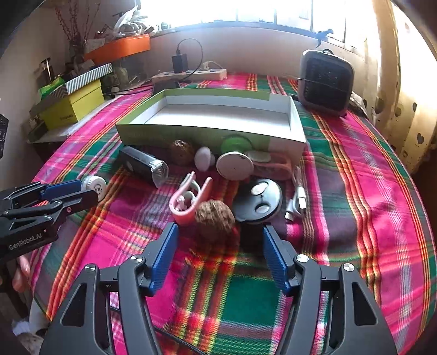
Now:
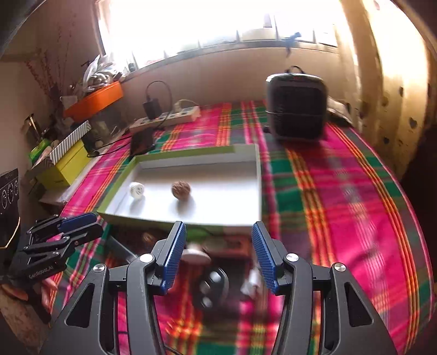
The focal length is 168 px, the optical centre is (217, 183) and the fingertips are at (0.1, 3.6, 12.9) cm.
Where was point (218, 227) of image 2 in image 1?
[263, 137]
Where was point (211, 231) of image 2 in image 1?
[253, 144]
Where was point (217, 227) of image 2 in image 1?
[262, 137]
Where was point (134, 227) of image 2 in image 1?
[157, 142]
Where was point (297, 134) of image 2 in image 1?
[323, 104]
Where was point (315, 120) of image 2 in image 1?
[341, 94]
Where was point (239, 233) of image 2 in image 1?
[282, 151]
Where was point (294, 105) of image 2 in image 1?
[324, 78]
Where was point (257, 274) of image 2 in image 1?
[303, 193]
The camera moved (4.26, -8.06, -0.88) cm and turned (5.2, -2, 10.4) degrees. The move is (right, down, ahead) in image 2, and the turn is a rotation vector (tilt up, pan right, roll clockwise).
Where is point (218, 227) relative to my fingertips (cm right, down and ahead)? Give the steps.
Match in image 1: (263, 137)
Lens distortion: small
With the camera's turn undone = (263, 137) rotated by (-5.2, 2, -10.4) degrees = (261, 145)
Parallax in y = 145 - 227 = -82 px
Pixels from centre = 145 - 183 = -38 px
Depth = (focal length × move down - pixels from centre × move ahead) / parallax = (168 × (-8.06) - (-38) × (-0.88)) / (-82) = (-1354.08 - 33.44) / (-82) = -1387.52 / (-82) = 16.9 cm
Right of the camera = (x - centre x) × depth / focal length = (218 - 217) × 16.9 / 168 = 0.1 cm
Down from the camera = (y - centre y) × depth / focal length = (227 - 183) × 16.9 / 168 = 4.4 cm
Offset = (right, down, depth) - fingertips = (0.1, 4.4, 16.9) - (0.1, 3.6, 12.9) = (0.0, 0.8, 4.0) cm
Between the fingers? no
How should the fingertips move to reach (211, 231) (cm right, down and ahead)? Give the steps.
Match in image 1: (253, 144)
Lens distortion: small
With the camera's turn undone = (253, 144) rotated by (-5.2, 2, -10.4) degrees = (252, 153)
Parallax in y = 153 - 231 = -78 px
Pixels from centre = 153 - 183 = -30 px
Depth = (focal length × move down - pixels from centre × move ahead) / parallax = (168 × (-8.06) - (-30) × (-0.88)) / (-78) = (-1354.08 - 26.4) / (-78) = -1380.48 / (-78) = 17.7 cm
Right of the camera ≈ -0.7 cm
Down from the camera ≈ 5.3 cm
Offset = (right, down, depth) - fingertips = (-0.7, 5.3, 17.7) - (0.1, 3.6, 12.9) = (-0.8, 1.7, 4.8) cm
Between the fingers? no
